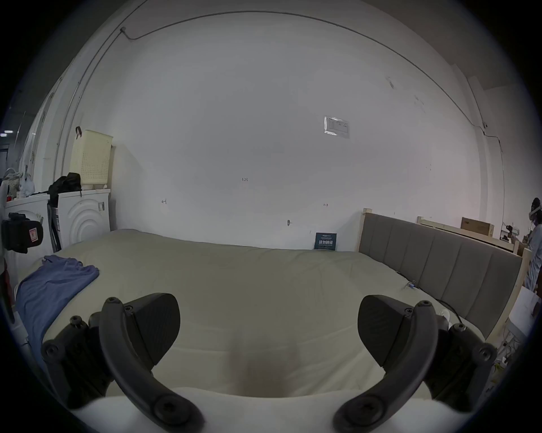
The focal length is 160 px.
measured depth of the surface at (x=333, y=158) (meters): 1.113
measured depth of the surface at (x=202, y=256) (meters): 0.835
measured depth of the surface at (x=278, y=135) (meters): 1.065
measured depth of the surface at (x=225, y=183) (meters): 1.089
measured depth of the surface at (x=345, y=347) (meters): 0.301
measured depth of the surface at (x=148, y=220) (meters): 1.081
